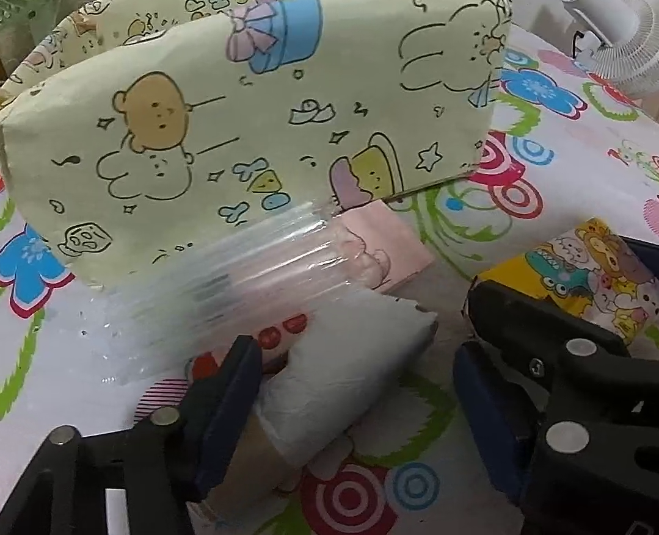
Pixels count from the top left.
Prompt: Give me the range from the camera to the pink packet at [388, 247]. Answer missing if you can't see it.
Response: About 14.9 centimeters.

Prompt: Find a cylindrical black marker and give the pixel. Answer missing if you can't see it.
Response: missing

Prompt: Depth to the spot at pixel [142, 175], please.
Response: About 10.4 centimeters.

